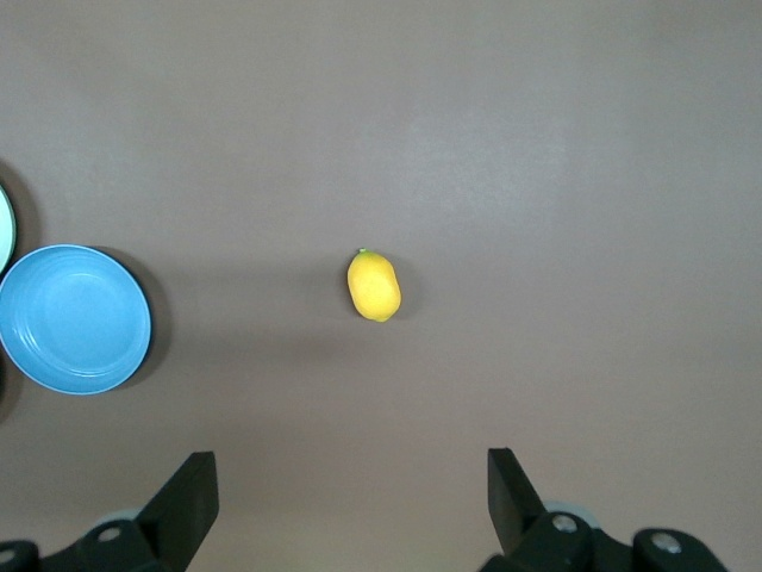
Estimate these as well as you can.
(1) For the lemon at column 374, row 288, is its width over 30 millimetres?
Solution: Yep
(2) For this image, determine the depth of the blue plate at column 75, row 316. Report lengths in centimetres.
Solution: About 60.4 centimetres
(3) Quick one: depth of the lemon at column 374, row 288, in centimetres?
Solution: About 55.0 centimetres
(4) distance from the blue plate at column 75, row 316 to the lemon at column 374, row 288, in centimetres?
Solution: About 40.2 centimetres
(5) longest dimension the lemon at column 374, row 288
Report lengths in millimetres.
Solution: About 91 millimetres
